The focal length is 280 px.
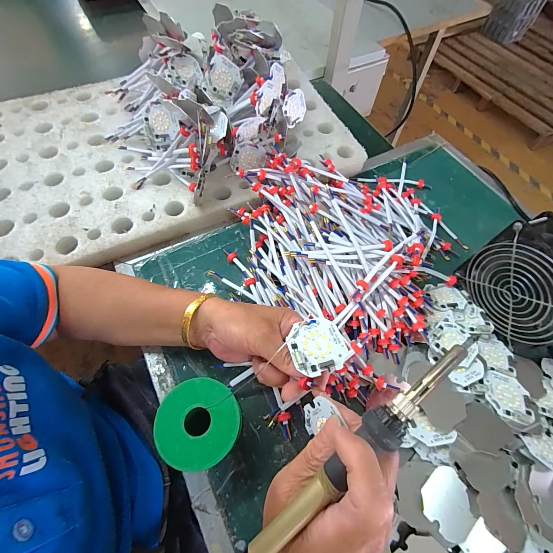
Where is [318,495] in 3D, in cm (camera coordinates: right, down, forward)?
(2.4, 12.4, 15.9)

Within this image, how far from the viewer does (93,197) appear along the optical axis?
0.395m

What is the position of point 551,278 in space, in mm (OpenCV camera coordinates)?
(266, 2, 270)

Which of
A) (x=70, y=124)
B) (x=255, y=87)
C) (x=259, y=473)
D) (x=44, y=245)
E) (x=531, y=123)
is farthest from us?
(x=531, y=123)

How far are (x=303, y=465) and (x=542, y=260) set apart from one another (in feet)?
0.966

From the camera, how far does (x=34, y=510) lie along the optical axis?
0.629 feet

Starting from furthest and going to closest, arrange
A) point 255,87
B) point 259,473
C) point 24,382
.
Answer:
point 255,87, point 259,473, point 24,382

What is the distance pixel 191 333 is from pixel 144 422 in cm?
24.3

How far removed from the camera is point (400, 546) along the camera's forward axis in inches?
9.64

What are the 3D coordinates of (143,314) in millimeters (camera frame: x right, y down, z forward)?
(-134, 39, 283)

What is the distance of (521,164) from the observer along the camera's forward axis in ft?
5.302

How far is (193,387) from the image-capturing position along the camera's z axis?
24.5cm

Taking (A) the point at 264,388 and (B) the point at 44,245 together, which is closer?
(A) the point at 264,388

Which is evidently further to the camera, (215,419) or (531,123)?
(531,123)

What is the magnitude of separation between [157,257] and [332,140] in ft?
1.085

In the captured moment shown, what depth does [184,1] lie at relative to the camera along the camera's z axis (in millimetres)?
779

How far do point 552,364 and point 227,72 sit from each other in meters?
0.564

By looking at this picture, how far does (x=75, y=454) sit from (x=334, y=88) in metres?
0.722

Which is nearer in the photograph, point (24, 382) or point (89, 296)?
point (24, 382)

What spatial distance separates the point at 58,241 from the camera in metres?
0.363

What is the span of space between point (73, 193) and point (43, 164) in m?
0.085

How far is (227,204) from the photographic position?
1.304 ft

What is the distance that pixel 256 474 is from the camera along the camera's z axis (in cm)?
27.7
